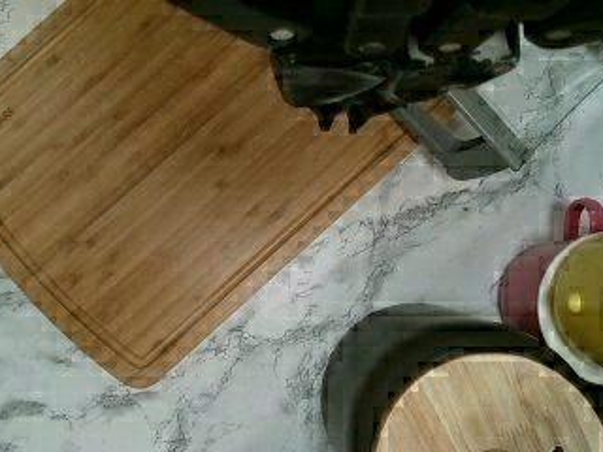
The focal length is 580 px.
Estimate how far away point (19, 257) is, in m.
0.498
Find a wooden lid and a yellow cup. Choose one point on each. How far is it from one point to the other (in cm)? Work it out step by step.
Wooden lid: at (481, 405), depth ~ 35.7 cm
Yellow cup: at (594, 302), depth ~ 36.5 cm
Gap across the image ~ 9.7 cm
Depth gap = 36.5 - 35.7 = 0.8 cm
Straight-line distance = sqrt(gap across the image**2 + depth gap**2) = sqrt(9.7**2 + 0.8**2) = 9.7 cm
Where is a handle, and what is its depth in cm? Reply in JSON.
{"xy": [462, 142], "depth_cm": 47.3}
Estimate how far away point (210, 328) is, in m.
0.493
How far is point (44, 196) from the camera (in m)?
0.499
